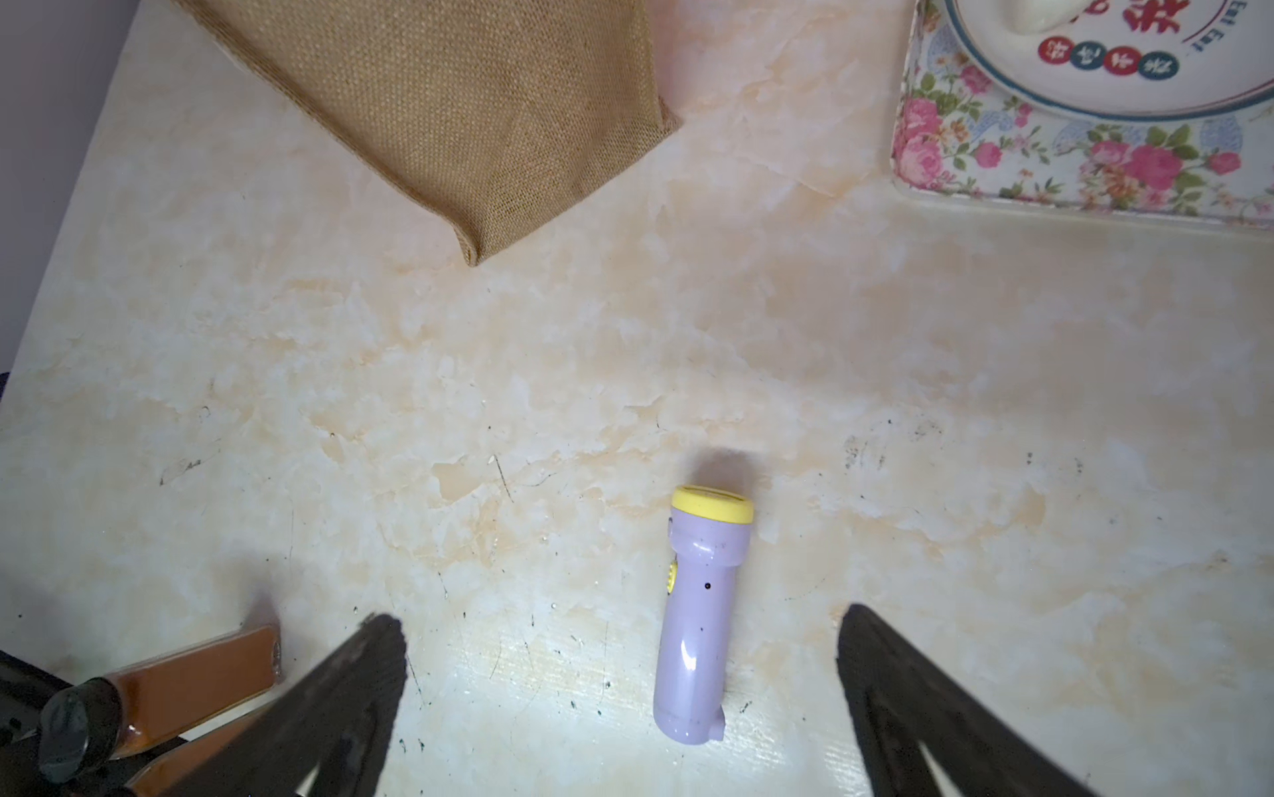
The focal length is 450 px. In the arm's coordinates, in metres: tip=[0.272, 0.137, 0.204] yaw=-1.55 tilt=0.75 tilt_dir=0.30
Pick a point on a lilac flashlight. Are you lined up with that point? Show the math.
Lilac flashlight: at (710, 527)
Spot straight below the gripper: (693, 558)
Offset right in the picture ≈ 0.010 m
Offset up in the picture ≈ 0.016 m
Picture right, in the arm's axes = (cos(yaw), sin(yaw)) = (cos(-1.55), sin(-1.55)) = (0.021, -1.000)
Picture up, in the arm's axes = (-sin(yaw), cos(yaw)) = (1.000, 0.021)
Move = offset right × picture right + offset up × picture up = 0.010 × (0.021, -1.000) + 0.016 × (1.000, 0.021) = (0.016, -0.010) m
New position = tip + move = (0.272, 0.137) + (0.016, -0.010) = (0.288, 0.127) m
Distance to move = √(0.016² + (-0.010)²) = 0.019 m
Lined up (within 0.02 m)? 0.019 < 0.02, so yes
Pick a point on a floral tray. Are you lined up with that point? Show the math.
Floral tray: at (979, 145)
Spot straight below the gripper: (693, 558)
Offset right in the picture ≈ 0.183 m
Offset up in the picture ≈ 0.230 m
Picture right, in the arm's axes = (cos(yaw), sin(yaw)) = (cos(-1.55), sin(-1.55)) = (0.021, -1.000)
Picture up, in the arm's axes = (-sin(yaw), cos(yaw)) = (1.000, 0.021)
Move = offset right × picture right + offset up × picture up = 0.183 × (0.021, -1.000) + 0.230 × (1.000, 0.021) = (0.234, -0.178) m
New position = tip + move = (0.272, 0.137) + (0.234, -0.178) = (0.506, -0.041) m
Distance to move = √(0.234² + (-0.178)²) = 0.294 m
Lined up (within 0.02 m)? 0.294 ≥ 0.02, so no
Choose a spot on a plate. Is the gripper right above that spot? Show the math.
Plate: at (1143, 59)
Spot straight below the gripper: (693, 558)
Offset right in the picture ≈ 0.267 m
Offset up in the picture ≈ 0.261 m
Picture right, in the arm's axes = (cos(yaw), sin(yaw)) = (cos(-1.55), sin(-1.55)) = (0.021, -1.000)
Picture up, in the arm's axes = (-sin(yaw), cos(yaw)) = (1.000, 0.021)
Move = offset right × picture right + offset up × picture up = 0.267 × (0.021, -1.000) + 0.261 × (1.000, 0.021) = (0.267, -0.262) m
New position = tip + move = (0.272, 0.137) + (0.267, -0.262) = (0.539, -0.125) m
Distance to move = √(0.267² + (-0.262)²) = 0.374 m
Lined up (within 0.02 m)? 0.374 ≥ 0.02, so no
